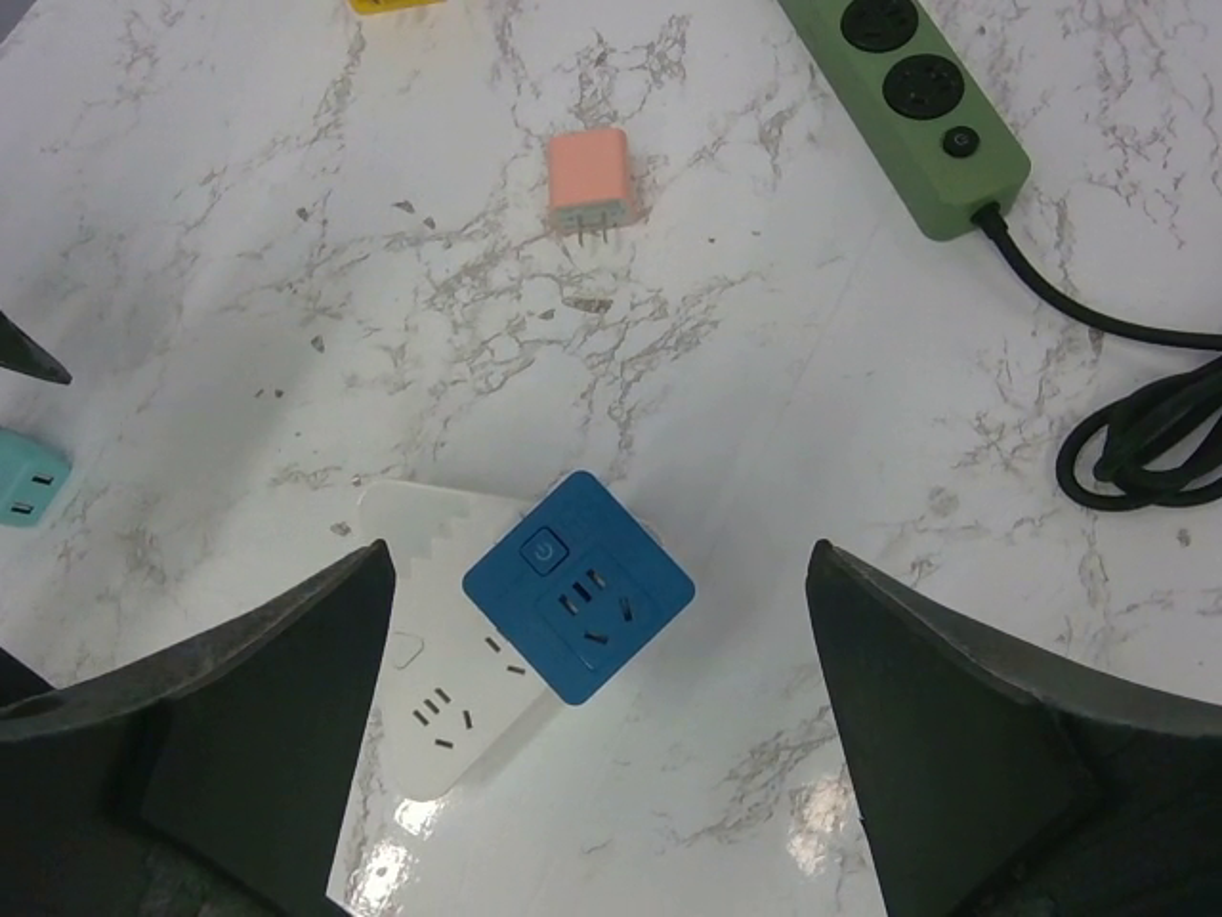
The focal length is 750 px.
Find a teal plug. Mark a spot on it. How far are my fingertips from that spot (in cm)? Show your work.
Where the fingertips would meet: at (598, 565), depth ≈ 14.9 cm
Teal plug: at (35, 472), depth ≈ 39.0 cm
Forward = object depth − fingertip depth = 39.0 − 14.9 = 24.1 cm
Right of the fingertips ≈ -30.0 cm
Down from the fingertips ≈ -1.4 cm
Total distance = √(forward² + right² + down²) = √(24.1² + (-30.0)² + (-1.4)²) = 38.5 cm
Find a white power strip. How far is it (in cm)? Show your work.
Position in the image: (455, 686)
Edge pixels: (441, 489), (470, 764)
Span in pixels = √((470 − 441)² + (764 − 489)²) = 277 px
True span ≈ 11.4 cm
Distance = focal length × true span / span in pixels = 750 × 11.4 / 277 = 30.9 cm
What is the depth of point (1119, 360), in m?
0.34
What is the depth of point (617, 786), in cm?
32.0
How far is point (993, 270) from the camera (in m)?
0.36
